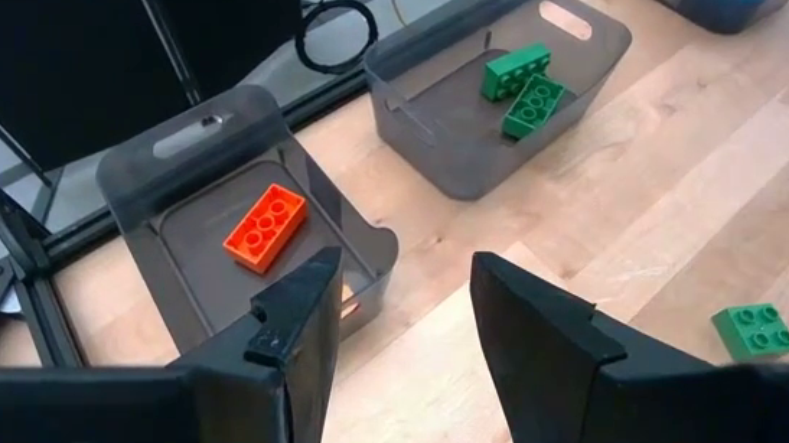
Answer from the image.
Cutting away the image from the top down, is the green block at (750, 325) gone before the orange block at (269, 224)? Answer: no
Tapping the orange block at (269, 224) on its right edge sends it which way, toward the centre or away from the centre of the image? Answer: away from the centre
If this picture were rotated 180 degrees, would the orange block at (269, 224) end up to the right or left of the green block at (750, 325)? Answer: right
